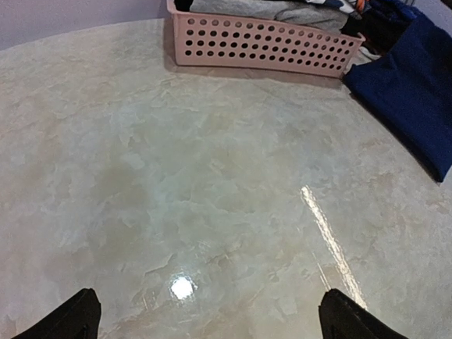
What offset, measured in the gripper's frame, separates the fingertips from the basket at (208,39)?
0.003 metres to the left, 0.110 metres up, 0.292 metres forward.

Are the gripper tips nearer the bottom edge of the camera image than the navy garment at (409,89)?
Yes.

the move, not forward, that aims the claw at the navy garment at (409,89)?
0.322 metres to the right, 0.069 metres up.

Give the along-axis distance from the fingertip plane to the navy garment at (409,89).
0.296 metres.

